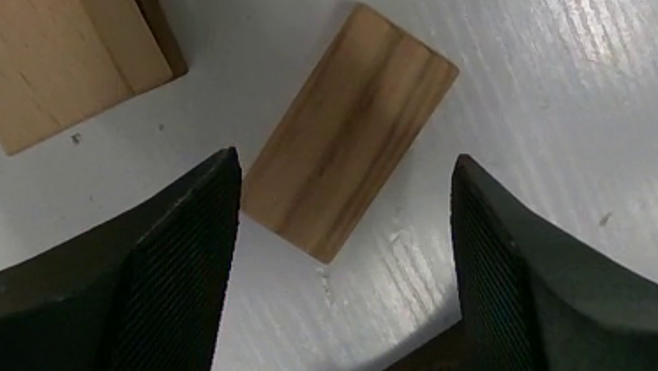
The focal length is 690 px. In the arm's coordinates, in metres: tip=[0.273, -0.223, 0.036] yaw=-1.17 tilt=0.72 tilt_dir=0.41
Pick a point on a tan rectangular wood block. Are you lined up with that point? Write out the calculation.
Tan rectangular wood block: pixel (378, 83)
Where the gripper would land, going straight down: (347, 146)
Offset right in the picture ≈ 0.007 m
Offset up in the picture ≈ 0.017 m
Picture right, in the arm's axes = (cos(yaw), sin(yaw)) = (cos(-1.17), sin(-1.17)) = (0.390, -0.921)
Picture up, in the arm's axes = (-sin(yaw), cos(yaw)) = (0.921, 0.390)
Move = offset right · picture right + offset up · picture up = 0.007 · (0.390, -0.921) + 0.017 · (0.921, 0.390) = (0.018, 0.000) m
Target = tip + move = (0.273, -0.223) + (0.018, 0.000) = (0.291, -0.223) m
Distance to move = √(0.018² + 0.000²) = 0.018 m
Lined up (within 0.02 m)? 0.018 < 0.02, so yes
